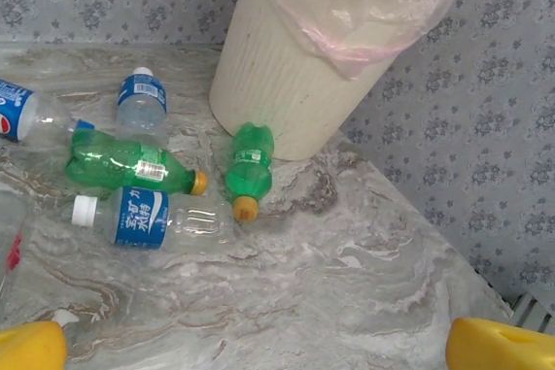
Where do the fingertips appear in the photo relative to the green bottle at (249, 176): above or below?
Below
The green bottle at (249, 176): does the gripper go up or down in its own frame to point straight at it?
Down
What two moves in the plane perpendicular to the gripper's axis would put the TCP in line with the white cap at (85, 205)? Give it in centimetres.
Left: 16.3 cm, then down: 9.3 cm
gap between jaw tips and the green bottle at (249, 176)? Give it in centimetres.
39.0 cm
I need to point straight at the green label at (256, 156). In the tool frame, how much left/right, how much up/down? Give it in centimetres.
Right: 0.4 cm, then down: 9.3 cm
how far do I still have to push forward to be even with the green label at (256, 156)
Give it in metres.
0.401 m
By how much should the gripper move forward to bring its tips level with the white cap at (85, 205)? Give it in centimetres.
26.0 cm
